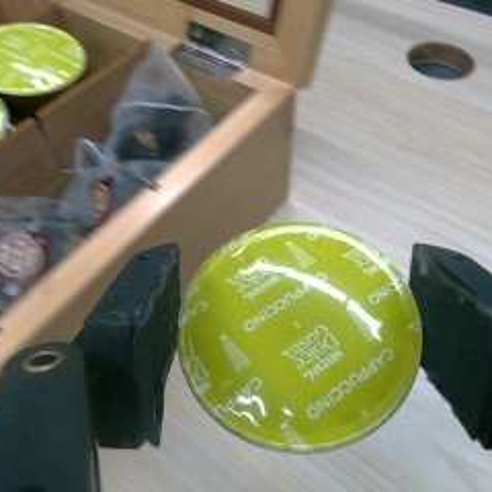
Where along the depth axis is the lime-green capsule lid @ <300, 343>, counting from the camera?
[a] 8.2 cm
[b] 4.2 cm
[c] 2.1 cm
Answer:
[a] 8.2 cm
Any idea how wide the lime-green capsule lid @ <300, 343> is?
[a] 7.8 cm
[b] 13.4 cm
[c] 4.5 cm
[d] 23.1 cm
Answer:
[c] 4.5 cm
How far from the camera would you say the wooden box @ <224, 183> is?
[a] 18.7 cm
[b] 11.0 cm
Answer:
[a] 18.7 cm
